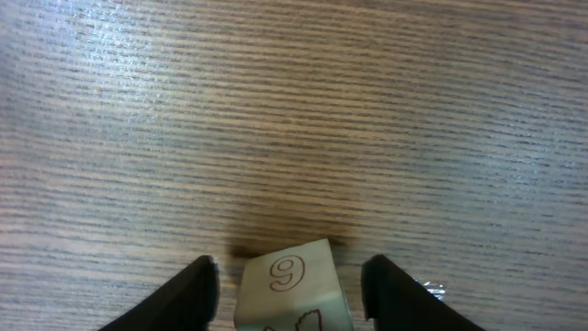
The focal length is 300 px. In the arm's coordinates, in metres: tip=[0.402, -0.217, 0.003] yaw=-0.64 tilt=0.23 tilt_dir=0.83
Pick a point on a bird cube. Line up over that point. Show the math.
Bird cube: pixel (290, 300)
Where the gripper would land: (292, 271)
Error right in the picture ≈ -0.001 m
Error up in the picture ≈ 0.001 m
Picture right, in the arm's axes = (cos(yaw), sin(yaw)) = (cos(-0.64), sin(-0.64)) = (0.802, -0.597)
Picture up, in the arm's axes = (-sin(yaw), cos(yaw)) = (0.597, 0.802)
Move = error right · picture right + error up · picture up = -0.001 · (0.802, -0.597) + 0.001 · (0.597, 0.802) = (0.000, 0.001) m
Goal = tip + move = (0.402, -0.217) + (0.000, 0.001) = (0.402, -0.216) m
Length of the move = √(0.000² + 0.001²) = 0.001 m
Lined up before moving (within 0.02 m)? 0.001 < 0.02, so yes
